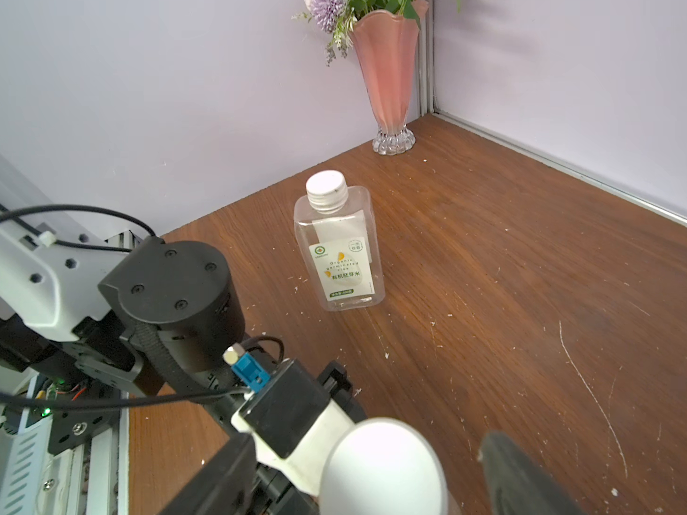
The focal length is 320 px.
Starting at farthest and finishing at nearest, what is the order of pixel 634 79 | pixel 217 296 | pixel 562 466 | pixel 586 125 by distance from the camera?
pixel 586 125, pixel 634 79, pixel 562 466, pixel 217 296

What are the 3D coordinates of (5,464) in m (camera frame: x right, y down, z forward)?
(-0.373, 0.214, 0.356)

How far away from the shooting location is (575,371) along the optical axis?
11.90 inches

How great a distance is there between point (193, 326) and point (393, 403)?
0.727ft

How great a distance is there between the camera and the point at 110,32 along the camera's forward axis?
0.48 meters

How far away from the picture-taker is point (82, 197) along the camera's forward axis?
568 mm

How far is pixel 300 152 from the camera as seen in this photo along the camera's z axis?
68.7cm

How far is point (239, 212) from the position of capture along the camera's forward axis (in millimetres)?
632

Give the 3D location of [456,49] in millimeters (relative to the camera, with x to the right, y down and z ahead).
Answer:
(232, -395, 651)

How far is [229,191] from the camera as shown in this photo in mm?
666

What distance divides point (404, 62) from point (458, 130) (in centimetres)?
21.1

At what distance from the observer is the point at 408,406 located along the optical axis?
309mm

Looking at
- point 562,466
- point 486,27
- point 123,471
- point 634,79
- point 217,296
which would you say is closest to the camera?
point 217,296

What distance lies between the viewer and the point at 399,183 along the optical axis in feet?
1.94

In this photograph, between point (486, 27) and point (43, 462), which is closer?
point (43, 462)

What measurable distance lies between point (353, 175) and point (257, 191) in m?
0.21

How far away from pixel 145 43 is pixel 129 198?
0.796ft

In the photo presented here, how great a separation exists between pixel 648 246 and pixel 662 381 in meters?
0.19

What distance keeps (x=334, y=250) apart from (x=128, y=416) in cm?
30.5

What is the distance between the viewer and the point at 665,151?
16.14 inches

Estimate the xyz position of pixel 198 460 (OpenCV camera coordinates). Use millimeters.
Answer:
(-147, 192, 318)

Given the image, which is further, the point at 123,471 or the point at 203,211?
the point at 203,211
